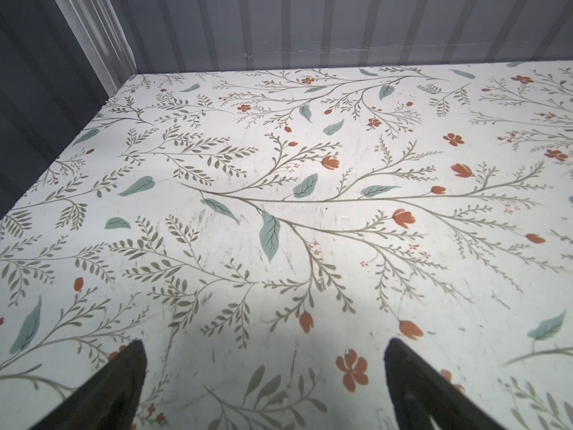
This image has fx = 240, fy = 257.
**In this picture, how far from the camera is the spot at (502,393)?**
4.9 inches

**How far does the camera sit from the spot at (328,267)?**
6.4 inches

**Determine the distance from the spot at (171,18) to the spot at (328,267).**
15.4 inches

**How far apart, point to point, are the spot at (502,393) and the spot at (284,278)?**
4.6 inches

**Tell me how far into the scene the spot at (54,135) sits, measured from the camera.**
11.0 inches

**Along the viewing direction, how far away is the spot at (284,278)?**
6.2 inches

**Less than 6 inches from the camera: is that where the spot at (290,90) is? Answer yes or no.**
no

